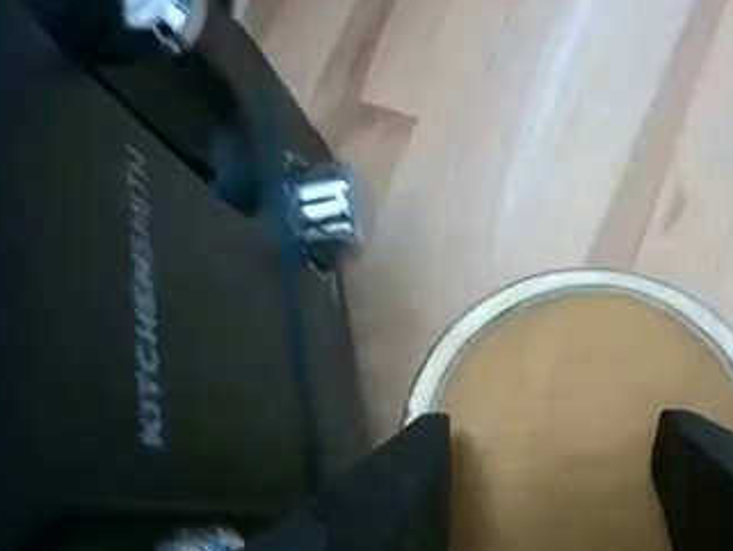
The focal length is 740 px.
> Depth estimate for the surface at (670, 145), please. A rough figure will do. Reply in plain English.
It's about 23 cm away.
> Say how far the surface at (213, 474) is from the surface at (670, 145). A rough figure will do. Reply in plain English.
Close to 18 cm.
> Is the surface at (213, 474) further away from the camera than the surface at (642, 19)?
No
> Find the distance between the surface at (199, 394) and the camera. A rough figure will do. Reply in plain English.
The camera is 13 cm from the surface at (199, 394).
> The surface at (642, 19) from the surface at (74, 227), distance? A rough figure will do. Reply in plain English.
Somewhere around 20 cm.
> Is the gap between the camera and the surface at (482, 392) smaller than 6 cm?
No
